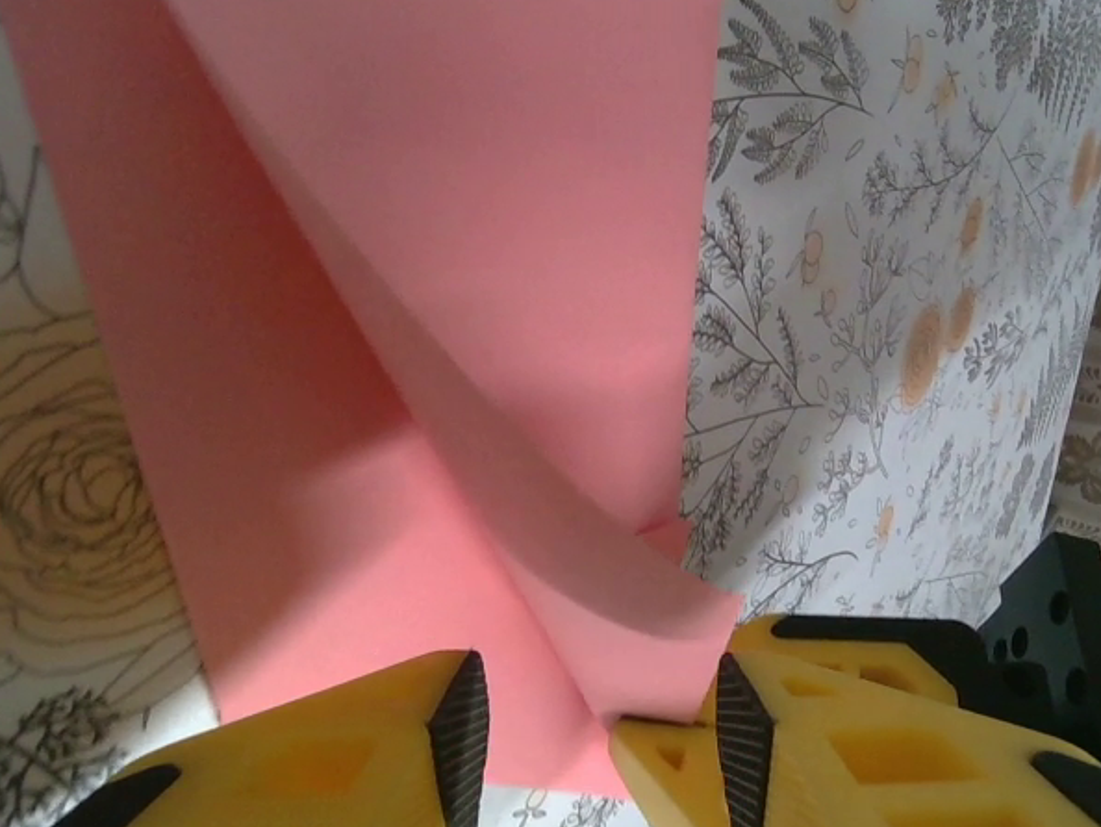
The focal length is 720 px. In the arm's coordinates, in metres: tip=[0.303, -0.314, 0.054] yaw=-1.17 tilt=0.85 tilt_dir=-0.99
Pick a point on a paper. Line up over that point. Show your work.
Paper: at (334, 557)
Going straight down, the gripper lands at: (430, 582)
Gap right in the picture ≈ -0.016 m
Gap up in the picture ≈ 0.011 m
Picture right, in the arm's axes = (cos(yaw), sin(yaw)) = (cos(-1.17), sin(-1.17)) = (0.390, -0.921)
Picture up, in the arm's axes = (-sin(yaw), cos(yaw)) = (0.921, 0.390)
Move = gap right × picture right + gap up × picture up = -0.016 × (0.390, -0.921) + 0.011 × (0.921, 0.390) = (0.004, 0.019) m
Target = tip + move = (0.303, -0.314) + (0.004, 0.019) = (0.307, -0.295) m
Distance to move = √(0.004² + 0.019²) = 0.019 m
Lined up already (within 0.02 m)? 0.019 < 0.02, so yes
